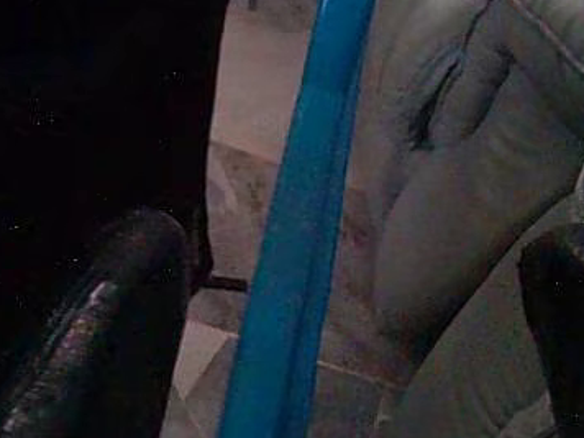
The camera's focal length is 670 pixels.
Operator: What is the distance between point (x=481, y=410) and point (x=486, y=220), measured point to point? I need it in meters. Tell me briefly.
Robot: Roughly 0.161m.
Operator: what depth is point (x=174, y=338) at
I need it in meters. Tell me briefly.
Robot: Depth: 0.097m.
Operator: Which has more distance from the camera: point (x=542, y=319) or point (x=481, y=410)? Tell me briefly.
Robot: Point (x=481, y=410).
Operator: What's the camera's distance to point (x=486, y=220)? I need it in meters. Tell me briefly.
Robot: It's roughly 0.549m from the lens.
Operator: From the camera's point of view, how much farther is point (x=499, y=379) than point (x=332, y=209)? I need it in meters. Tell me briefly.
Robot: About 0.345m.
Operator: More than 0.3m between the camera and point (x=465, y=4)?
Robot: Yes
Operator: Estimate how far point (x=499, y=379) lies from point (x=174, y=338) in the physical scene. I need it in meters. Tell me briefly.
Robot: About 0.395m apart.
